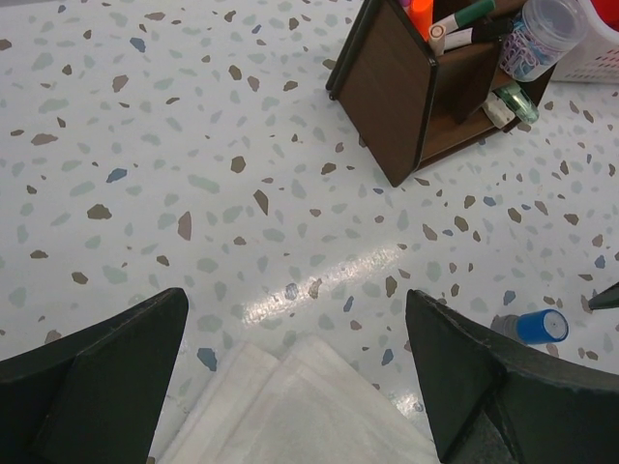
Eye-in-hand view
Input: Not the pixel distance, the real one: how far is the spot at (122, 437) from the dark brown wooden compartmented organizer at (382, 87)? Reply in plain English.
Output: Best guess: 330 mm.
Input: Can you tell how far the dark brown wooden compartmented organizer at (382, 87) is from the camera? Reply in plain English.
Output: That's 345 mm.
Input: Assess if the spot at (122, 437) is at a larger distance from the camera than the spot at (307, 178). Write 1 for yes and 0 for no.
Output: 0
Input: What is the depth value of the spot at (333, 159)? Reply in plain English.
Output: 394 mm or so.
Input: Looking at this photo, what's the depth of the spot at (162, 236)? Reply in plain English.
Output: 331 mm from the camera.
